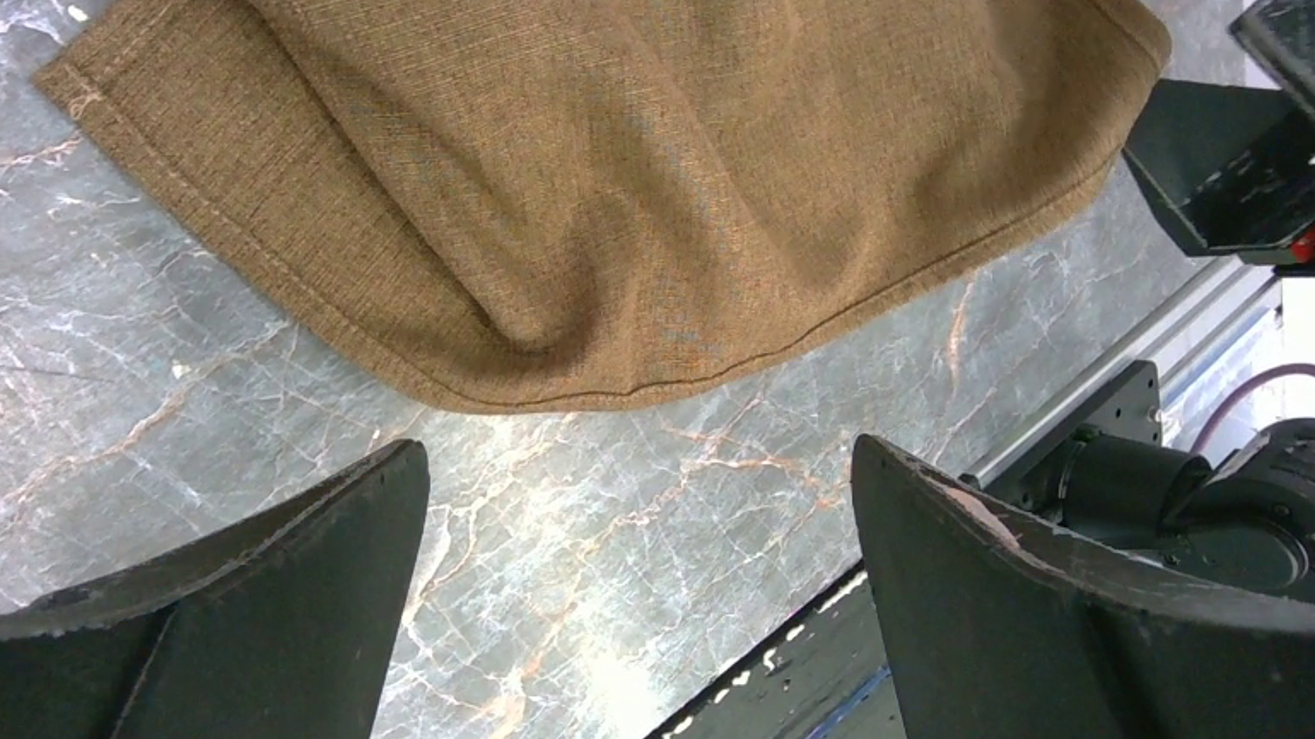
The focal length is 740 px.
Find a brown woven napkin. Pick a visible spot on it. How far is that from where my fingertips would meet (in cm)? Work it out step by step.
Where the fingertips would meet: pixel (635, 456), depth: about 14.9 cm
Brown woven napkin: pixel (581, 173), depth: about 23.6 cm
Forward = object depth - fingertip depth = 23.6 - 14.9 = 8.7 cm
Right of the fingertips: about -1.8 cm
Down from the fingertips: about -8.0 cm
Distance = sqrt(forward^2 + right^2 + down^2) = sqrt(8.7^2 + (-1.8)^2 + (-8.0)^2) = 12.0 cm
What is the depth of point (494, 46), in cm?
18.9
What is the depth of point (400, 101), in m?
0.189
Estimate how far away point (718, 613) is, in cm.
31.4
